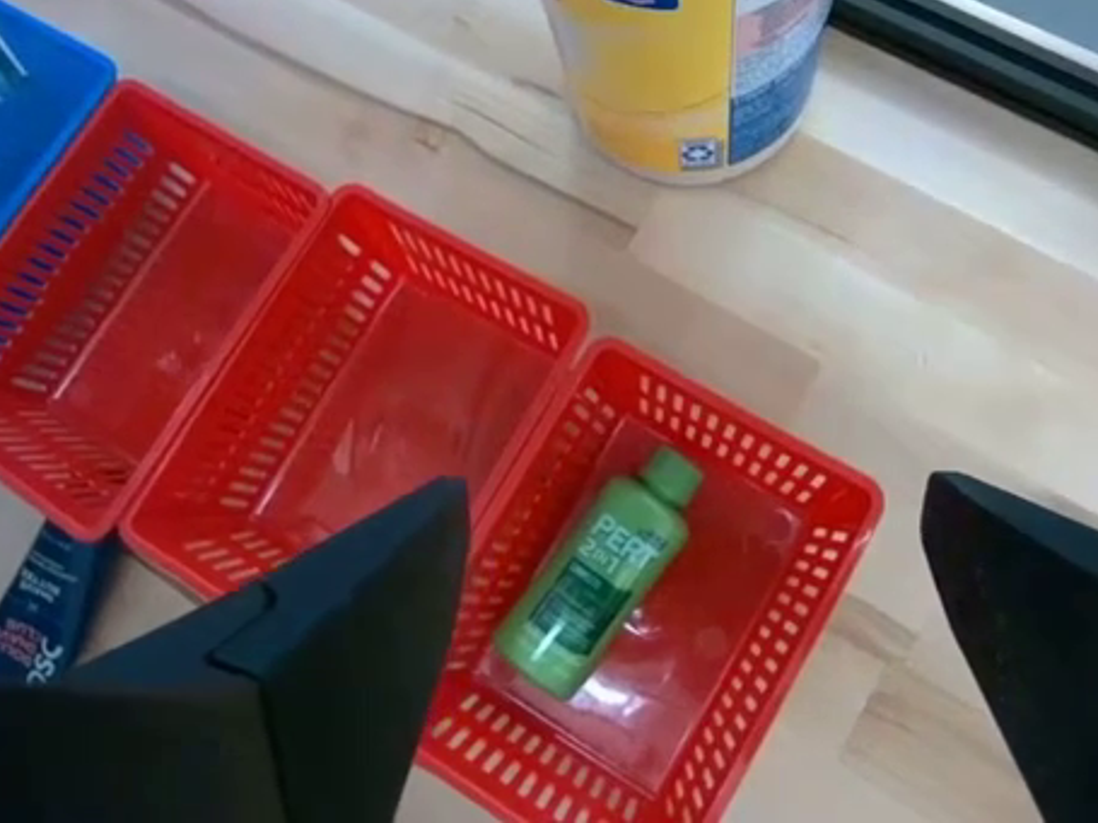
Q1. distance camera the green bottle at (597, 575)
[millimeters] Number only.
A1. 287

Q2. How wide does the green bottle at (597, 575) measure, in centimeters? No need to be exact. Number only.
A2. 4

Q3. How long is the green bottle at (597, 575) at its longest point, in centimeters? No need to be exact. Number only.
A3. 10

